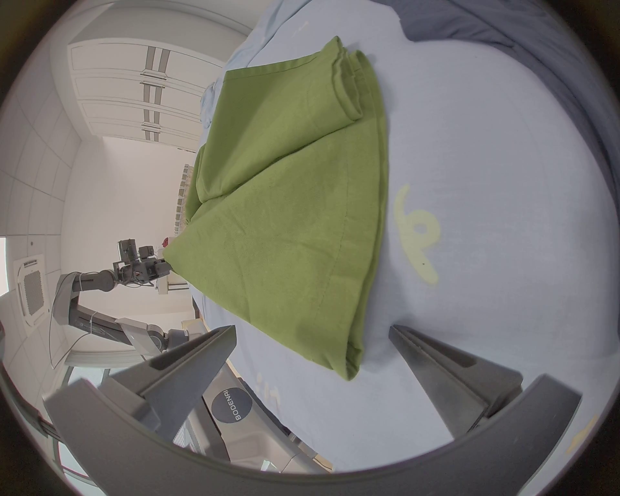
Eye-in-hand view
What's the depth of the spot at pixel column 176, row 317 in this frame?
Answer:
2378 millimeters
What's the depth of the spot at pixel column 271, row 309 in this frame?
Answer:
140 millimeters
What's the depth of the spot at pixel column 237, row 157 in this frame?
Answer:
178 millimeters
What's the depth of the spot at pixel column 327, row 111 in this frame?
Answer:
95 millimeters
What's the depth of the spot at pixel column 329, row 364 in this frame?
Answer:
96 millimeters
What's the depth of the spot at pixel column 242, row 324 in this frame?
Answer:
213 millimeters
